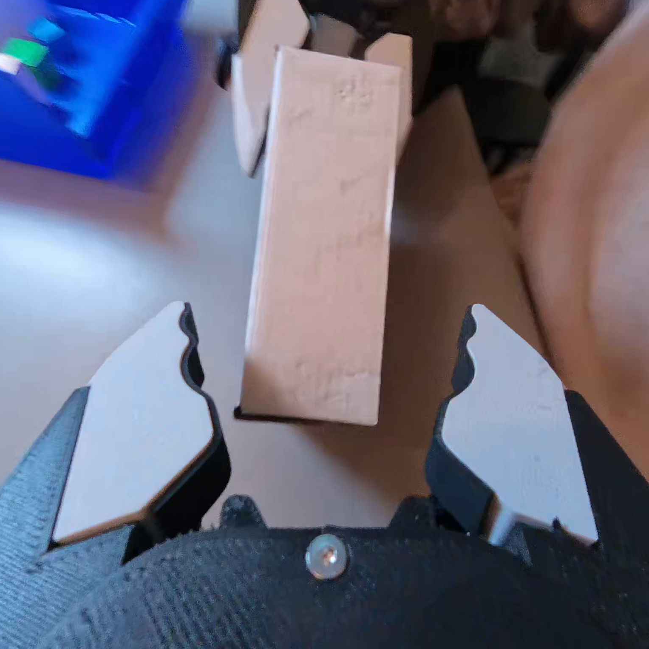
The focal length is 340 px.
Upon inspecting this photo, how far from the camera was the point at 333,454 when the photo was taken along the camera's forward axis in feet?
0.737

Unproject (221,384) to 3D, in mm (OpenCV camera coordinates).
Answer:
(-70, 41, 238)

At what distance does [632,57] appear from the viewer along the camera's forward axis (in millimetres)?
218

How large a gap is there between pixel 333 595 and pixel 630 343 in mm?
280

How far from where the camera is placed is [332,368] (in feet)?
0.427

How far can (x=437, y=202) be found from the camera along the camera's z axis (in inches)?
11.44

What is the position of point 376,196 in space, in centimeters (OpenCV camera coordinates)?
(2.2, -5.2, 13.9)

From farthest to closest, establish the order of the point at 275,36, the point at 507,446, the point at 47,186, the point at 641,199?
the point at 47,186 → the point at 641,199 → the point at 275,36 → the point at 507,446

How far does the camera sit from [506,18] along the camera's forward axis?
0.296 meters

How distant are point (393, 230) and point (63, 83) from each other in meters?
0.332

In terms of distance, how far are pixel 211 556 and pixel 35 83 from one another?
16.09 inches

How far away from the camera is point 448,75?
0.321 metres

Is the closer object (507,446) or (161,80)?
(507,446)

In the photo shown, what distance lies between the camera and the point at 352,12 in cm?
18.6

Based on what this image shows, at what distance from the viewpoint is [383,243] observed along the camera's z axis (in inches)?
5.42

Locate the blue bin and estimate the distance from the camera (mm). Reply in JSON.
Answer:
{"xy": [106, 100], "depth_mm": 253}

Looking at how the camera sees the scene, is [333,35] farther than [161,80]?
No

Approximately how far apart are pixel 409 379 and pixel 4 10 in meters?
0.465
